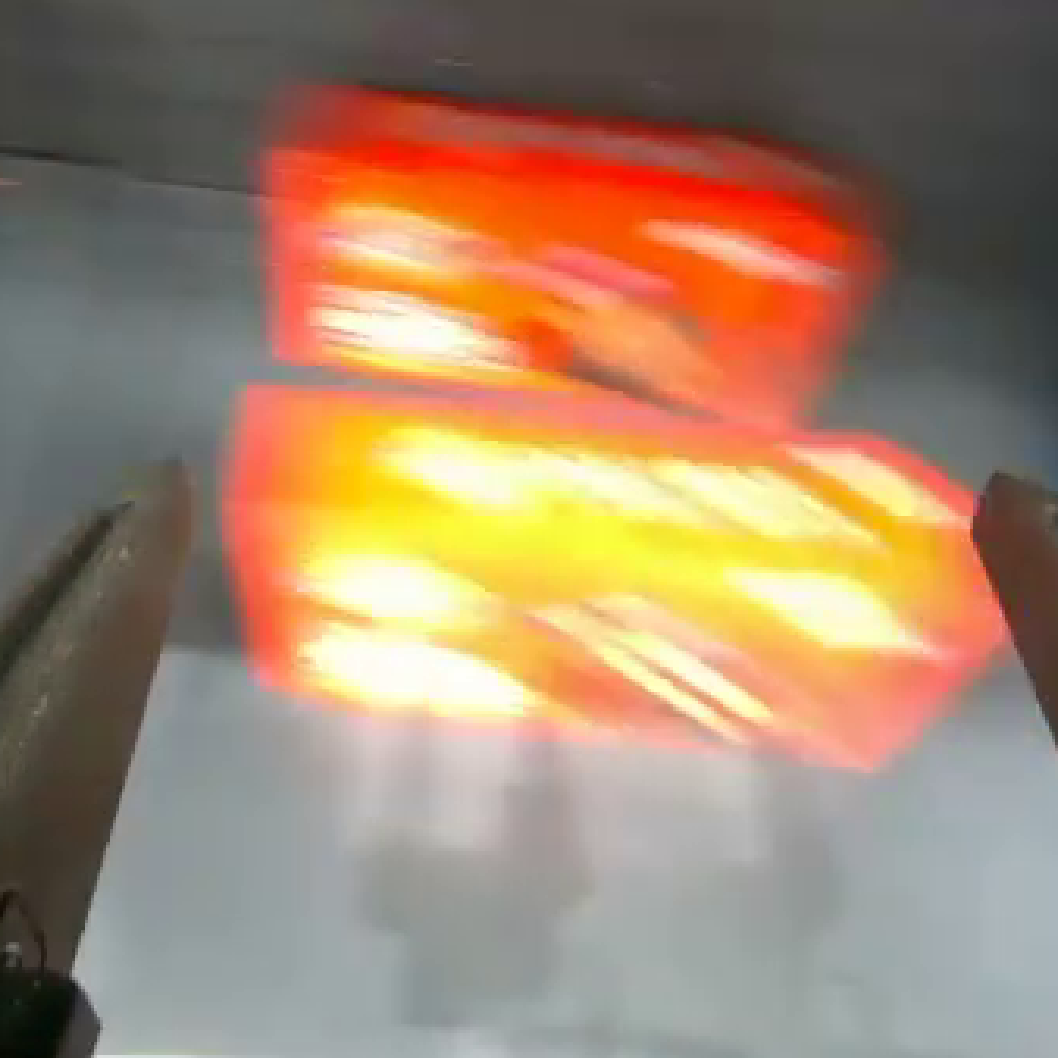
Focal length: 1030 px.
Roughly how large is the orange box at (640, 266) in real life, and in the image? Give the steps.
Physical size ≈ 25.9 cm
Endpoints: (269, 216), (868, 297)
Size in the image = √((868 - 269)² + (297 - 216)²) = 604 px
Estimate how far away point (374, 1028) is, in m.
0.29
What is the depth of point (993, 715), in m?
0.38
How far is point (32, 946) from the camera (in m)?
0.08
